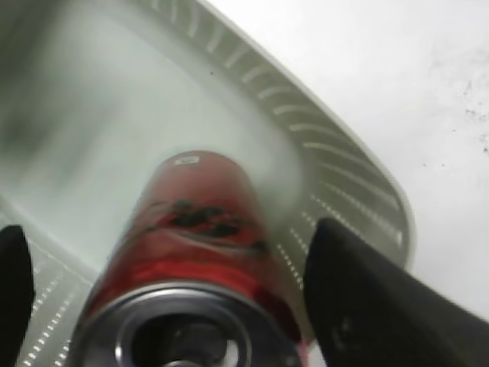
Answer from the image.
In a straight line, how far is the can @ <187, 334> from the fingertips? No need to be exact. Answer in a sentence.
The Euclidean distance from the gripper fingertips to the can @ <187, 334> is 24 millimetres.
